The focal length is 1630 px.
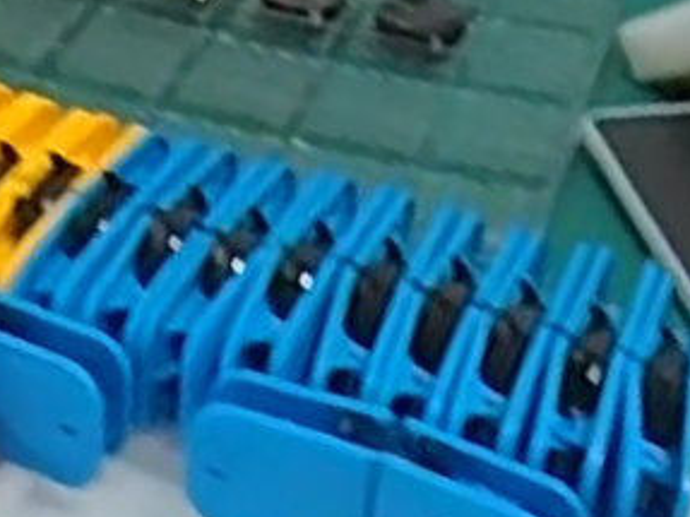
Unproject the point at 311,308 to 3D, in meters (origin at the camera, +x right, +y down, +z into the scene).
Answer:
(-0.010, 0.015, 0.494)

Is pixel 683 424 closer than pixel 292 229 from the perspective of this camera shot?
Yes

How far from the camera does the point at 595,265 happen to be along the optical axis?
520mm

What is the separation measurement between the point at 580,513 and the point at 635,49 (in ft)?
1.20

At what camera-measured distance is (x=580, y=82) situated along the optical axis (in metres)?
0.75

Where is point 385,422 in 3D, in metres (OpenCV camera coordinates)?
(0.011, 0.046, 0.458)

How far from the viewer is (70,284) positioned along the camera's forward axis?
0.50 meters

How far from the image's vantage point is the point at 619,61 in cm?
76.2

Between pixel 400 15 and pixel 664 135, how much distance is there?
0.13 metres

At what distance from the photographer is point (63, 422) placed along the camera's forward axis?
474 mm

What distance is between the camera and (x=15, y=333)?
1.591 feet

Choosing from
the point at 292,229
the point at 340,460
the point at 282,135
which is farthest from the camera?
the point at 282,135

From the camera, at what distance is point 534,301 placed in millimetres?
505

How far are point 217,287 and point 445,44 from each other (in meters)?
0.28

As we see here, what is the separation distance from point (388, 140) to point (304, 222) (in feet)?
0.56

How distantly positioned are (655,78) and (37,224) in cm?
34.4

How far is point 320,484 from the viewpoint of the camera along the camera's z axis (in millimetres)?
451

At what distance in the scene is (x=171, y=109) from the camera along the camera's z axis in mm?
701

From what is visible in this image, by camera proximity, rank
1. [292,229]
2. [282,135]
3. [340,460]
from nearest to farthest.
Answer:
[340,460], [292,229], [282,135]

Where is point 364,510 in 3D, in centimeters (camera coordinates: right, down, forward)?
(0.5, 6.9, 44.9)

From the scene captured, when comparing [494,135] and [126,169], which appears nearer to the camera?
[126,169]

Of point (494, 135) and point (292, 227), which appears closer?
point (292, 227)

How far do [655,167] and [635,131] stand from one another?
0.02 m
